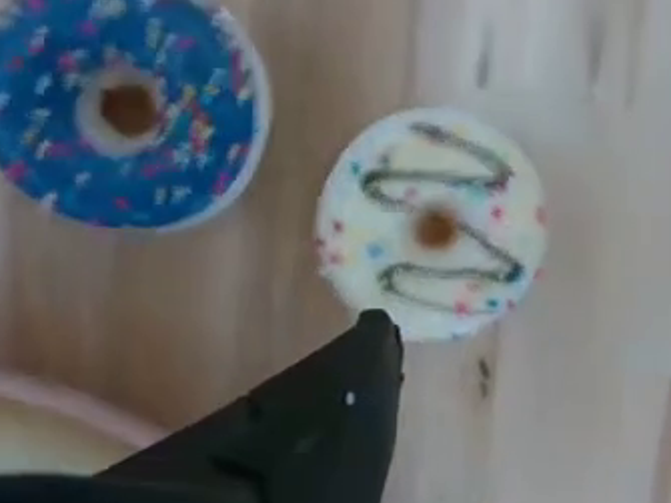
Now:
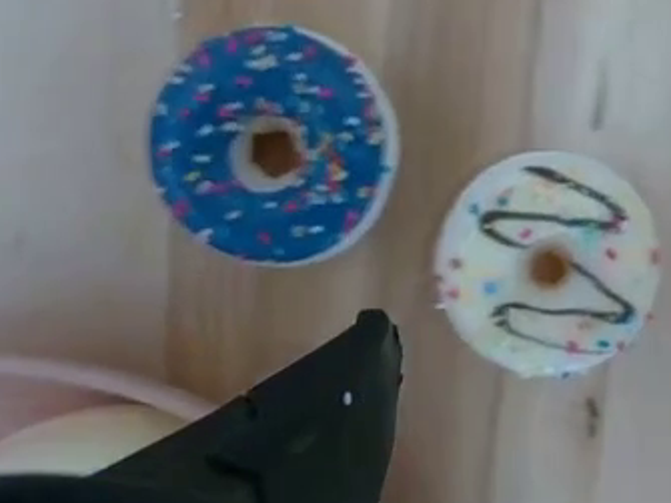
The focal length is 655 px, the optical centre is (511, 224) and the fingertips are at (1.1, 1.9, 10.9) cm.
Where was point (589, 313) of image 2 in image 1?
[478, 273]
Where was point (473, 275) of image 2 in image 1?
[357, 238]
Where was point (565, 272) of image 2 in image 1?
[451, 232]
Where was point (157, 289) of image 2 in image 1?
out of view
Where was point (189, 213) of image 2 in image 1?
[27, 175]
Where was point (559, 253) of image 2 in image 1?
[445, 213]
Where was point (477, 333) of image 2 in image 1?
[364, 298]
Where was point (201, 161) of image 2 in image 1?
[39, 116]
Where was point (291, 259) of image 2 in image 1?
[155, 224]
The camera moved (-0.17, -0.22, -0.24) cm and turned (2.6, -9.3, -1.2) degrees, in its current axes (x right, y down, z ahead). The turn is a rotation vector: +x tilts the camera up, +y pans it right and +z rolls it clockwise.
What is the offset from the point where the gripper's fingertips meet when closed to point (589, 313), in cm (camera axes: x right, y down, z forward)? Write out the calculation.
Match in image 1: (478, 273)
Lens distortion: small
Without the rotation = (478, 273) rotated by (-2.6, 9.3, 1.2) degrees = (583, 304)
Disparity in y = 304 - 313 = -9 px, too small to triangulate
Estimated depth ≈ 13.9 cm
Right of the camera = (x - centre x) · depth / focal length = (589 - 511) · 13.9 / 655 = 1.7 cm
Down from the camera = (y - centre y) · depth / focal length = (313 - 224) · 13.9 / 655 = 1.9 cm
From the fingertips = (right, down, depth) - fingertips = (1.7, 1.9, 13.9) - (1.1, 1.9, 10.9) = (0.6, 0.0, 3.0) cm
Would the fingertips close on that exact spot? no
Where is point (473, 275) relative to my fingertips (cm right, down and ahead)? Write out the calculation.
Match in image 1: (357, 238)
Lens distortion: small, but the shift is too small to rely on once the turn is undone
Estimated depth ≈ 13.5 cm
Right of the camera = (x - centre x) · depth / focal length = (473 - 511) · 13.5 / 655 = -0.8 cm
Down from the camera = (y - centre y) · depth / focal length = (275 - 224) · 13.5 / 655 = 1.1 cm
From the fingertips = (right, down, depth) - fingertips = (-0.8, 1.1, 13.5) - (1.1, 1.9, 10.9) = (-1.9, -0.8, 2.6) cm
Would the fingertips close on that exact spot? no
